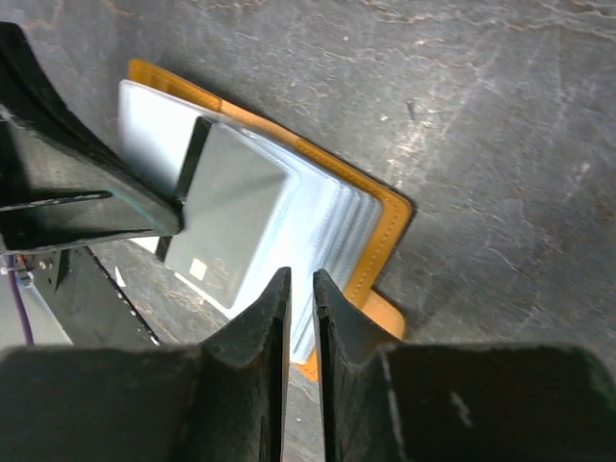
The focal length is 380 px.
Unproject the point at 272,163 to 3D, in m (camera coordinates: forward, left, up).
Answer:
(0.161, 0.014, 0.030)

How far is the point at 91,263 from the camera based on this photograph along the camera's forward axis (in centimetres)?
30.8

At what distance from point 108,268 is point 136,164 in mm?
130

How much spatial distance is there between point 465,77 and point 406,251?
0.213 ft

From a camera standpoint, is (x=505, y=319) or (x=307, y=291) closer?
(x=505, y=319)

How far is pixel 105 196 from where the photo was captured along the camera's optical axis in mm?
182

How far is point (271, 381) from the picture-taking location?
0.070 m

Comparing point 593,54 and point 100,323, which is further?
point 100,323

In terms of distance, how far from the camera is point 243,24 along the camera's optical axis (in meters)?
0.170

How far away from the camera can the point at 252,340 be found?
0.081 metres

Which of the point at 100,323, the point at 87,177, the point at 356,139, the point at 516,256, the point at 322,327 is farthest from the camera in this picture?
the point at 100,323

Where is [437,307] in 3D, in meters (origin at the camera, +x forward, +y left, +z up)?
(0.146, -0.051, -0.029)

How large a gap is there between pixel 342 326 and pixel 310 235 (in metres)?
0.075

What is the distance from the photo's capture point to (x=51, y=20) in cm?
26.4

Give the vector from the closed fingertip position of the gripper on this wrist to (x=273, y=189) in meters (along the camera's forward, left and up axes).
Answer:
(0.015, 0.012, 0.036)

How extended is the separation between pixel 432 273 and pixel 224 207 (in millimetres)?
99

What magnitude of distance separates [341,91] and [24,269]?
404 mm

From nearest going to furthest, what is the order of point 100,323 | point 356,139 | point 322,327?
point 322,327, point 356,139, point 100,323

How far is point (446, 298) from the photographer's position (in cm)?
14.3

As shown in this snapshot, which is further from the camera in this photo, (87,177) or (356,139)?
(87,177)

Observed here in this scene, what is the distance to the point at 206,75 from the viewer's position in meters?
0.189

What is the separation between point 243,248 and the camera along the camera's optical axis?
0.182 m

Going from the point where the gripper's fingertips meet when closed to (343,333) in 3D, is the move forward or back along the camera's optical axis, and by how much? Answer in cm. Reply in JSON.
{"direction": "back", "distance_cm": 6.5}

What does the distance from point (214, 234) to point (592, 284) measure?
0.154 meters

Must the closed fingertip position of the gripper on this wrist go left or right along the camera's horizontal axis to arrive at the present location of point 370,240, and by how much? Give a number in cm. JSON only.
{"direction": "right", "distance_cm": 2.8}

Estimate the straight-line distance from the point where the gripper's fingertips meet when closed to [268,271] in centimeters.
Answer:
3.3

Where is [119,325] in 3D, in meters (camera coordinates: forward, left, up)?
(0.302, 0.150, -0.075)
